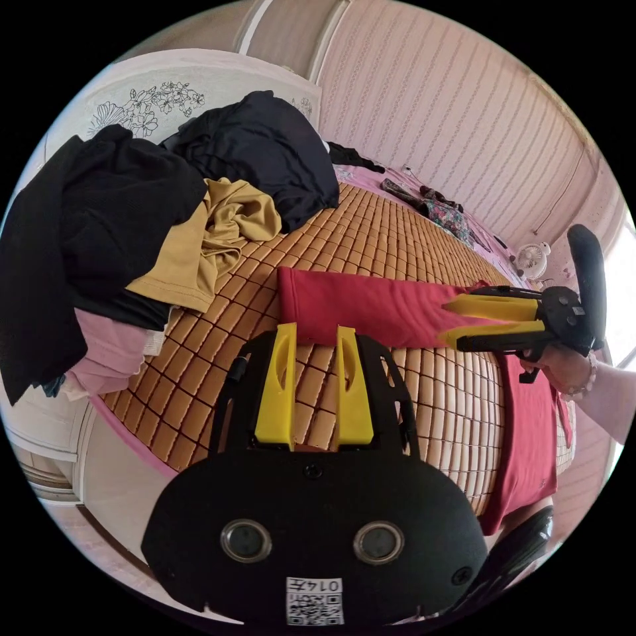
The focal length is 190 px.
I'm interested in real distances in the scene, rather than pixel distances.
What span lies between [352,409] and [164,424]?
0.21 meters

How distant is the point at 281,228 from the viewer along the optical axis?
332 mm

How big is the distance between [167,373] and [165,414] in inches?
1.87

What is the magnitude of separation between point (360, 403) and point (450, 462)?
0.25m

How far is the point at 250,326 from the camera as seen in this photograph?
8.77 inches

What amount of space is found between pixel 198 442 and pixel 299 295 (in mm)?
206

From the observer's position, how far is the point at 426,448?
0.18 meters

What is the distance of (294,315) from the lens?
218mm

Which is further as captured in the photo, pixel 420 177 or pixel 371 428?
pixel 420 177

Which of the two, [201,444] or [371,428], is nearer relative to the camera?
[371,428]

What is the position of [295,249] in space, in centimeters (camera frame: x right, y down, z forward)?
(-4.4, -13.3, 31.6)

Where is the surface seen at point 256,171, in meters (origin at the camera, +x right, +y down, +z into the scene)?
(-0.127, -0.305, 0.285)

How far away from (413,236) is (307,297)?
427 mm

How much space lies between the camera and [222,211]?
0.27 m

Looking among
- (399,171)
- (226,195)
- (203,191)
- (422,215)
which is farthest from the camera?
(399,171)

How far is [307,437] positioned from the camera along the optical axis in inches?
6.74

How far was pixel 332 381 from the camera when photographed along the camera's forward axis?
0.21 metres

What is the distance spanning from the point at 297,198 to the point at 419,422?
464 mm

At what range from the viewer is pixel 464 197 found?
1.20 metres

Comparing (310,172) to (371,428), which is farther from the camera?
(310,172)

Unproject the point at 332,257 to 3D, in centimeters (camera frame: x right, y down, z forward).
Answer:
(2.3, -12.1, 32.7)

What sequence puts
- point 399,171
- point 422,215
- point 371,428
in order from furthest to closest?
1. point 399,171
2. point 422,215
3. point 371,428

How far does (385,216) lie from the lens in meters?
0.49
